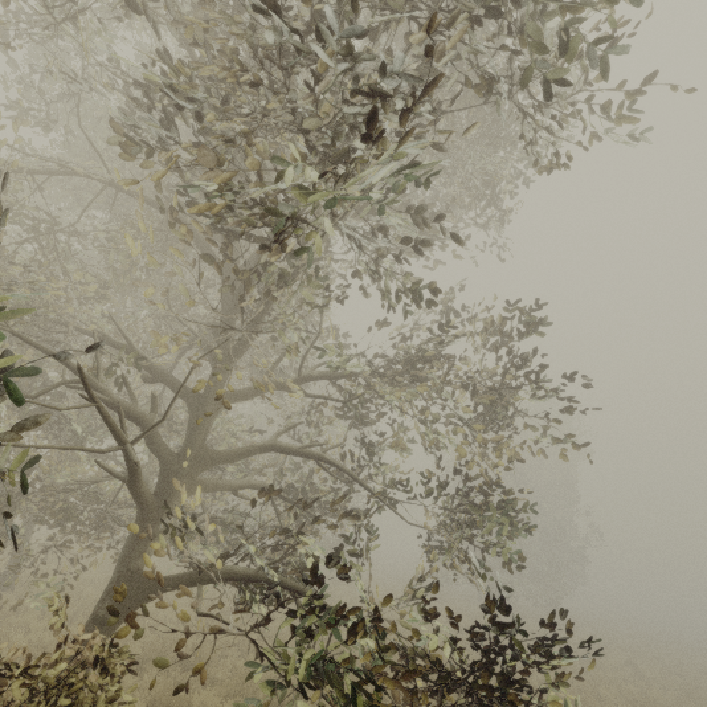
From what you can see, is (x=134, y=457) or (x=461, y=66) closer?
(x=134, y=457)

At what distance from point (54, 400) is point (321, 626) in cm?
872

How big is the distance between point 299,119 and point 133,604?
6.74 meters

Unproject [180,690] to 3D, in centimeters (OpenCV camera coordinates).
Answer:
(-158, 312, 403)

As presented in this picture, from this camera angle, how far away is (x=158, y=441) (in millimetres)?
6712

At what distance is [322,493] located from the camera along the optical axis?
8419mm

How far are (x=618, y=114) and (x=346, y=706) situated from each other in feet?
23.0

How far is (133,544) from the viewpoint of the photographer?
6.53 metres

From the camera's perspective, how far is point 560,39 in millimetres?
2912

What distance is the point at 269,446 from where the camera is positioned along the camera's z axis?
24.6 feet

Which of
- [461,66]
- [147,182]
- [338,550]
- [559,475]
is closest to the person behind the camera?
[338,550]

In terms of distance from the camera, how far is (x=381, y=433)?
340 inches

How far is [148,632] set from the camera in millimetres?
11462

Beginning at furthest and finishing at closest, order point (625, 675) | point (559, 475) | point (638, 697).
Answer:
point (559, 475), point (625, 675), point (638, 697)

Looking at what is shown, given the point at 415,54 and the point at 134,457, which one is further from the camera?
the point at 134,457

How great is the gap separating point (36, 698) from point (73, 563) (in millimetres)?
6198

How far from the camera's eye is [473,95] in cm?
804

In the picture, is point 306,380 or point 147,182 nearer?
point 306,380

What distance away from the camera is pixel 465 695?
482 centimetres

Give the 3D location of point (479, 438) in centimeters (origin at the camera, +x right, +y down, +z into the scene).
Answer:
(196, 131, 640)

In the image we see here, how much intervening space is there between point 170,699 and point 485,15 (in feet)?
35.5
